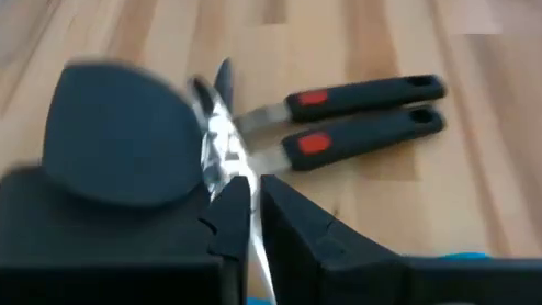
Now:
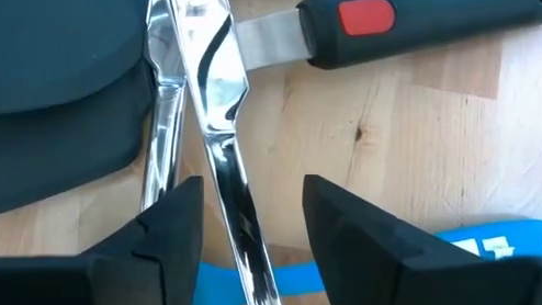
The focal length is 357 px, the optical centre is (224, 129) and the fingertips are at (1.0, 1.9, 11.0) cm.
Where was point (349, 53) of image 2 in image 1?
[310, 162]
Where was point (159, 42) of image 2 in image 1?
[211, 178]
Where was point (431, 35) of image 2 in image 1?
[358, 148]
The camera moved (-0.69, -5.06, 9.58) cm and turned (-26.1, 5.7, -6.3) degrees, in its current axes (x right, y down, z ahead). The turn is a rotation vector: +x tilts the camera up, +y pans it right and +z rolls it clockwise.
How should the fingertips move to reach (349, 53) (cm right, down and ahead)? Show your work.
Match in image 1: (310, 162)
Lens distortion: small
With the camera's turn undone = (310, 162) rotated by (26.1, -5.7, 6.3) degrees = (282, 2)
Disparity in x = 282 - 349 = -67 px
Pixels from centre = 282 - 224 = 58 px
Depth = (focal length * move right - pixels from centre * move ahead) / disparity = (357 * (-0.69) - 58 * 9.58) / (-67) = (-246.33 - 555.64) / (-67) = -801.97 / (-67) = 12.0 cm
Right of the camera = (x - centre x) * depth / focal length = (349 - 224) * 12.0 / 357 = 4.2 cm
Down from the camera = (y - centre y) * depth / focal length = (53 - 129) * 12.0 / 357 = -2.6 cm
From the fingertips = (right, down, depth) - fingertips = (4.2, -2.6, 12.0) - (1.0, 1.9, 11.0) = (3.2, -4.5, 1.0) cm
If I closed now, would that point be between the fingertips? no
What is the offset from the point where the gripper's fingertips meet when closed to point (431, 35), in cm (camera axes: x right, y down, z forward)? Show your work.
Match in image 1: (358, 148)
Lens distortion: small
With the camera's turn undone = (358, 148) rotated by (26.1, -5.7, 6.3) degrees = (333, -6)
Disparity in x = 333 - 431 = -98 px
Pixels from centre = 333 - 224 = 109 px
Depth = (focal length * move right - pixels from centre * move ahead) / disparity = (357 * (-0.69) - 109 * 9.58) / (-98) = (-246.33 - 1044.22) / (-98) = -1290.55 / (-98) = 13.2 cm
Right of the camera = (x - centre x) * depth / focal length = (431 - 224) * 13.2 / 357 = 7.7 cm
Down from the camera = (y - centre y) * depth / focal length = (35 - 129) * 13.2 / 357 = -3.5 cm
From the fingertips = (right, down, depth) - fingertips = (7.7, -3.5, 13.2) - (1.0, 1.9, 11.0) = (6.7, -5.4, 2.2) cm
If I closed now, would that point be between the fingertips? no
